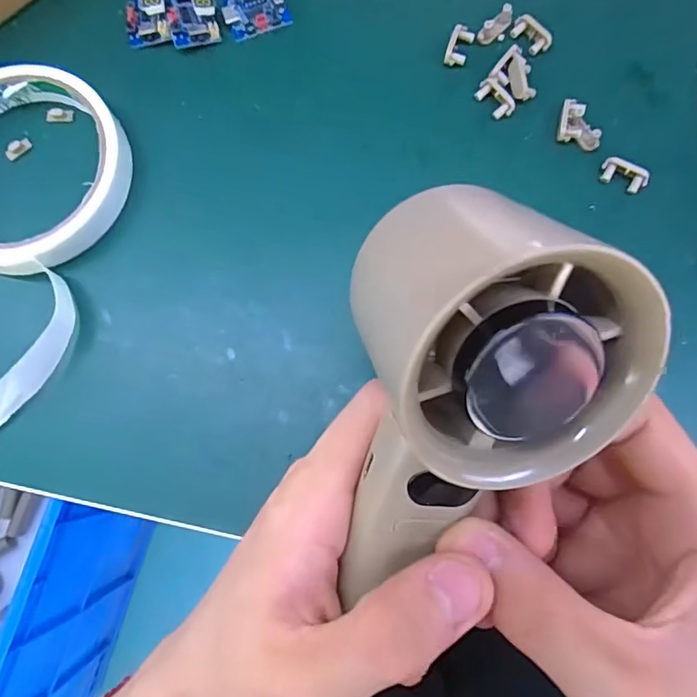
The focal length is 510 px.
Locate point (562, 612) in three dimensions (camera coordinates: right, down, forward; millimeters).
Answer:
(53, 65, 127)

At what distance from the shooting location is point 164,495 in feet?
0.684

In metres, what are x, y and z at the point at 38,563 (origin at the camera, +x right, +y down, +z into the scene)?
(-0.341, 0.237, 0.566)

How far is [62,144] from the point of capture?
0.244 m

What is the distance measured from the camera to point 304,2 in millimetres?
244

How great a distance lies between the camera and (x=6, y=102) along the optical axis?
0.239 m

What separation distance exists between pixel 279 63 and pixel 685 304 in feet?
0.691

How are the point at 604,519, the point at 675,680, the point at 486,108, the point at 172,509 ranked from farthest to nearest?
the point at 486,108, the point at 172,509, the point at 604,519, the point at 675,680

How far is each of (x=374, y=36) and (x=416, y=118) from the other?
4.5cm

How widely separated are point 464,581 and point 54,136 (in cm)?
25.8

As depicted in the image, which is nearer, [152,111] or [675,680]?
[675,680]

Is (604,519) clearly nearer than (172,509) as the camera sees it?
Yes

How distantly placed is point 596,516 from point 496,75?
18.9cm

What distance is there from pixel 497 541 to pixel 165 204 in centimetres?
19.7

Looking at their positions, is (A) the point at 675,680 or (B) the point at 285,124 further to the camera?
(B) the point at 285,124

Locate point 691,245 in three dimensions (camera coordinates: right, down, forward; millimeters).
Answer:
(146, -44, 219)

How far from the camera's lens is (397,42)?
24.0 cm

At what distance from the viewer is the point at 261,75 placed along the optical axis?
9.56 inches

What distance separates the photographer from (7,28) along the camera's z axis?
25.0 cm

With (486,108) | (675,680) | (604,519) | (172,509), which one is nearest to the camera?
(675,680)

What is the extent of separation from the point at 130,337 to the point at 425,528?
153 mm

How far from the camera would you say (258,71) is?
0.798 ft

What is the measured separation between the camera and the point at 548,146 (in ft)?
0.748
